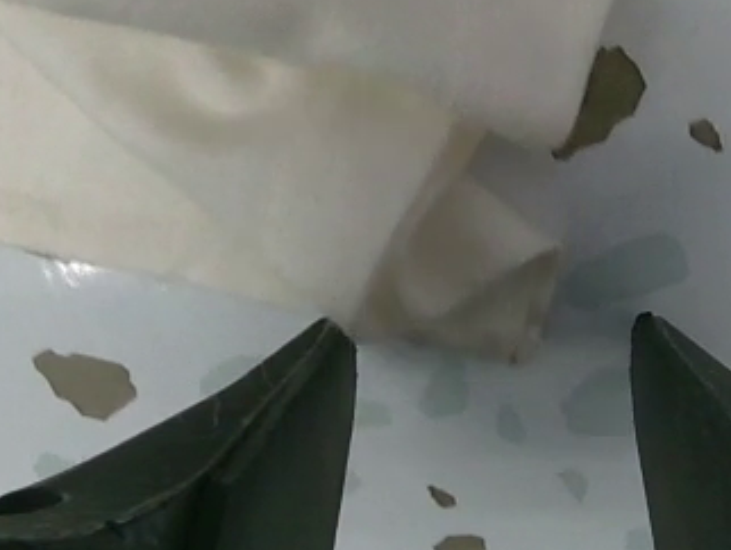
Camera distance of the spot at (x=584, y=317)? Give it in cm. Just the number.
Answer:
14.8
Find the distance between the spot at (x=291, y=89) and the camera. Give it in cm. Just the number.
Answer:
12.8
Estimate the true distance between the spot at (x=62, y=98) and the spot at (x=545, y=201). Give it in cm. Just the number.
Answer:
8.1
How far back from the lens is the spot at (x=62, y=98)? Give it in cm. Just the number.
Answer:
15.3
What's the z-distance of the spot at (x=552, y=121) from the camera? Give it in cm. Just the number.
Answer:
11.5
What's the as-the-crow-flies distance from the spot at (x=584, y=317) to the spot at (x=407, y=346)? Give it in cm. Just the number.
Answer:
3.2
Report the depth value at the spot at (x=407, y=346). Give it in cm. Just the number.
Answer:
15.9
